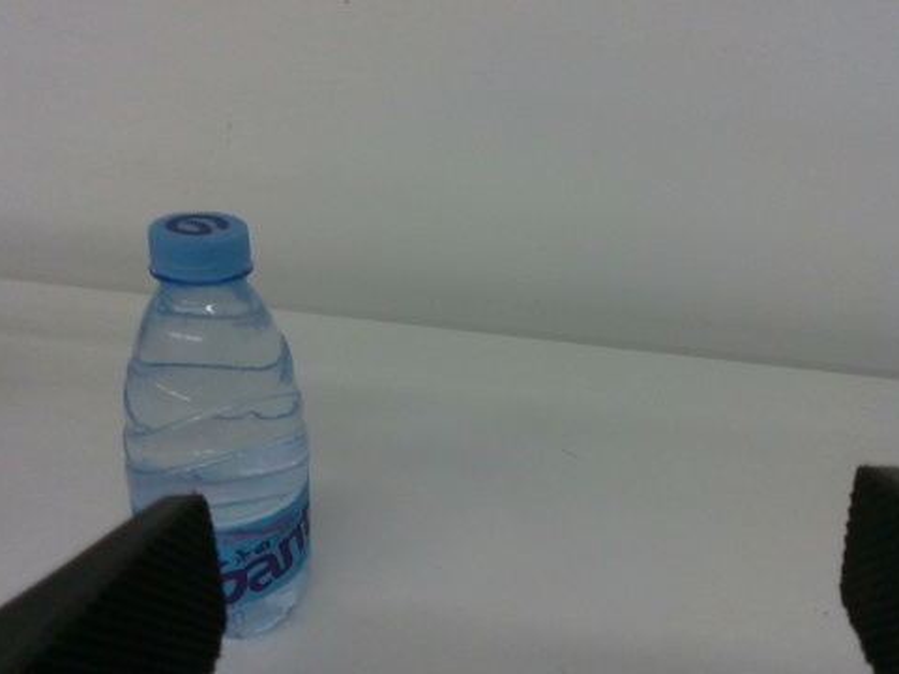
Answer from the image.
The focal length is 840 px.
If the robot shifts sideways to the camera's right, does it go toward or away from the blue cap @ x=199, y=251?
away from
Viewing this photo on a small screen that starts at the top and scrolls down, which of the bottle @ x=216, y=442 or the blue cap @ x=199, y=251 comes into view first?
the blue cap
